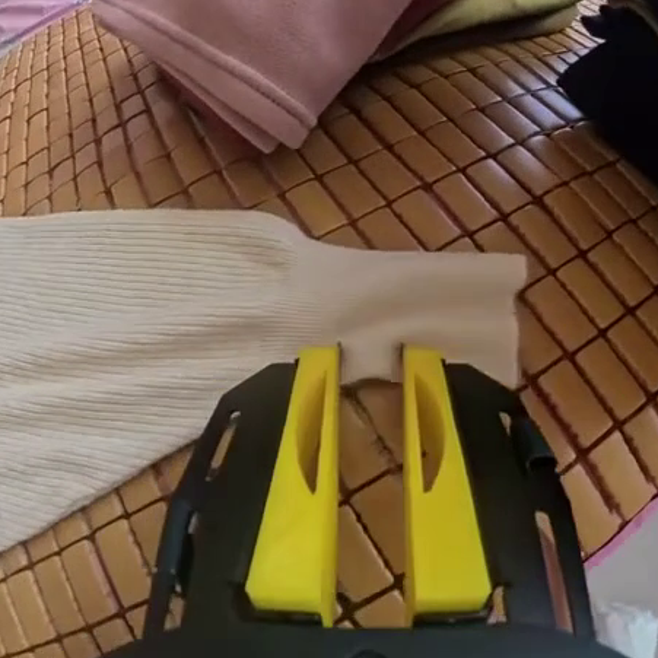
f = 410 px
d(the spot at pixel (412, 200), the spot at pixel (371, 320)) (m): 0.08
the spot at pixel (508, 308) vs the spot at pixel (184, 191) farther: spot at pixel (184, 191)
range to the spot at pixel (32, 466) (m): 0.18
